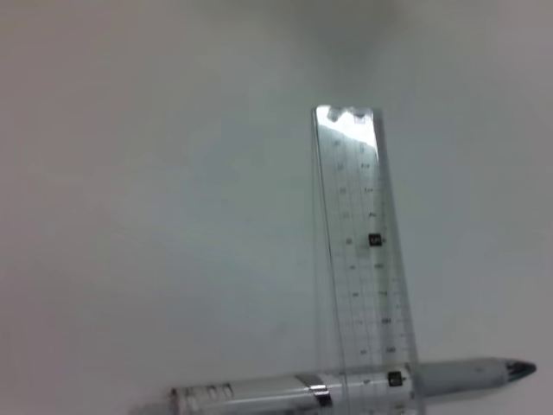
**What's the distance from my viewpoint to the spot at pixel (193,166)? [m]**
I'd say 0.199 meters.

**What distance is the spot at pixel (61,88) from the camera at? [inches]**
The spot at pixel (61,88) sits about 7.6 inches away.

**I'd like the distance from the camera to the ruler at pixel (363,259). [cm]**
Looks like 20.9 centimeters.

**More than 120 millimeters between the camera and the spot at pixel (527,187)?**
Yes.

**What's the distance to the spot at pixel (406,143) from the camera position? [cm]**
Roughly 22.3 centimeters from the viewpoint.

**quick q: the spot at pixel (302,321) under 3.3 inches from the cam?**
No.

